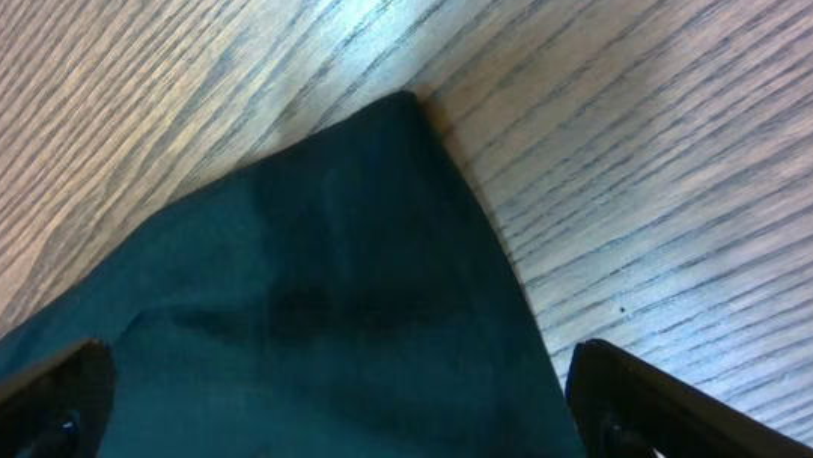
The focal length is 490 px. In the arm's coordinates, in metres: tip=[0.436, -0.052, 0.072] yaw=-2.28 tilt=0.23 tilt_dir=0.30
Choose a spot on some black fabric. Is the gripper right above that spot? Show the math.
Black fabric: pixel (306, 308)
Spot straight below the gripper: (384, 221)
Gap right in the image ≈ -0.028 m
Gap up in the image ≈ -0.038 m
Image right, in the arm's axes = (cos(yaw), sin(yaw)) = (cos(-2.28), sin(-2.28)) = (-0.651, -0.759)
Image up, in the arm's axes = (-sin(yaw), cos(yaw)) = (0.759, -0.651)
Move = gap right × image right + gap up × image up = -0.028 × (-0.651, -0.759) + (-0.038) × (0.759, -0.651) = (-0.011, 0.046) m
Goal = tip + move = (0.436, -0.052) + (-0.011, 0.046) = (0.425, -0.006) m
Distance to move = √((-0.011)² + 0.046²) = 0.047 m
Lined up (within 0.02 m)? 0.047 ≥ 0.02, so no
